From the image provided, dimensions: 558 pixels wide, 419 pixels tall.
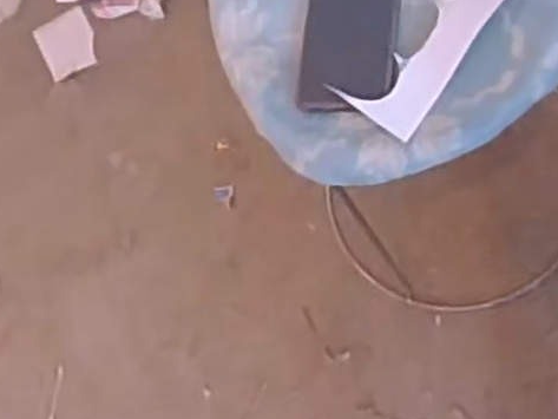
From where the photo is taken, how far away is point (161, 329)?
115.2 centimetres

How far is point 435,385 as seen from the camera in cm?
102.6

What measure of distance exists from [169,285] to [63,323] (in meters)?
0.137

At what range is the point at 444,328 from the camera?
1.048m

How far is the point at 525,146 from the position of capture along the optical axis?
1.051 m

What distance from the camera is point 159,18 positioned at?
1.298 meters

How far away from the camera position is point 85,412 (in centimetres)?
114.2

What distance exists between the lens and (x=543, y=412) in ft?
3.212

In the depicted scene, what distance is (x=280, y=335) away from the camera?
111.2 cm

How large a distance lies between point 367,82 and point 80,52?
28.85 inches

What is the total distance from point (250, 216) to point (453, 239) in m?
0.266

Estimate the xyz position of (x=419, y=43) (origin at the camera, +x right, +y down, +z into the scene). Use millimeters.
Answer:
(112, -132, 679)

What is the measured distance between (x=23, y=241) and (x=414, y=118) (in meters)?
0.731

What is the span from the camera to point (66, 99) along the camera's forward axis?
51.68 inches

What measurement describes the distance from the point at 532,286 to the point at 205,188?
1.473ft

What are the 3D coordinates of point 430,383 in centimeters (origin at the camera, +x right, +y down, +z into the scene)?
(18.1, 20.6, 102.8)

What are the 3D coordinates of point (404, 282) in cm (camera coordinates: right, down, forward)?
(15.6, 9.0, 106.6)
